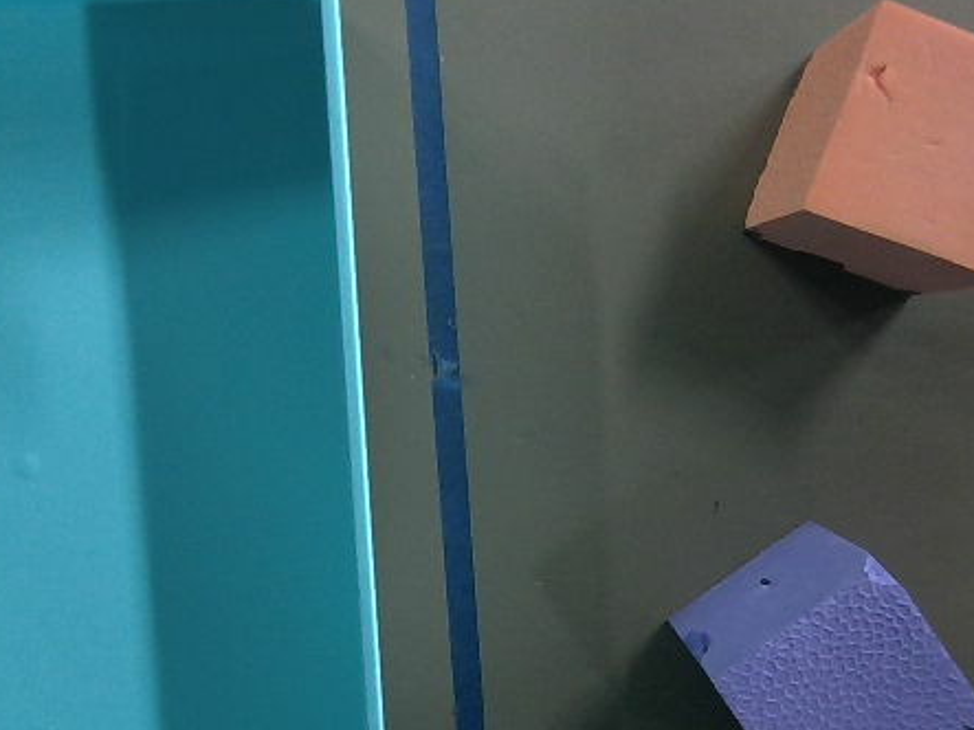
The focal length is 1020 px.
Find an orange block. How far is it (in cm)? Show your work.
Position in the image: (924, 133)
Edges: (869, 275), (965, 32)
Apparent span = √((965 − 869)² + (275 − 32)²) = 261 px
True span ≈ 7.5 cm
Distance = focal length × true span ÷ apparent span = 1020 × 7.5 ÷ 261 = 29.3 cm
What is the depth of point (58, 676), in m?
0.354
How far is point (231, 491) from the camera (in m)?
0.348
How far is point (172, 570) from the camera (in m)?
0.350
